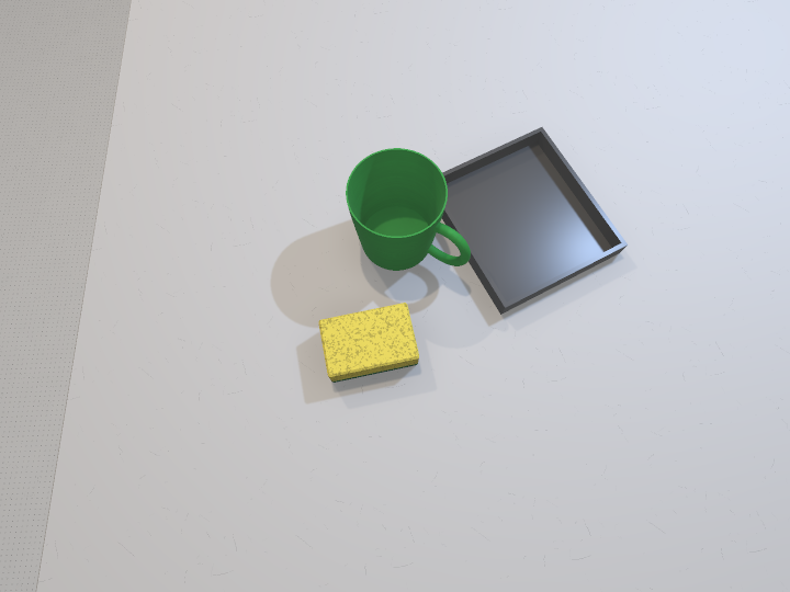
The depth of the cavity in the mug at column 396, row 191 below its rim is 9.6 cm.
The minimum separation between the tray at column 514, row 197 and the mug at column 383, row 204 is 1.4 cm.
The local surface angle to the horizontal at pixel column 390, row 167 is 86 deg.
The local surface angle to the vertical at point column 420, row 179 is 5 deg.
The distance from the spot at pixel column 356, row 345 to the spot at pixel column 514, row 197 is 24.6 cm.
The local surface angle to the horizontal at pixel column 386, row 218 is 0 deg.
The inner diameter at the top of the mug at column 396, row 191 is 9.0 cm.
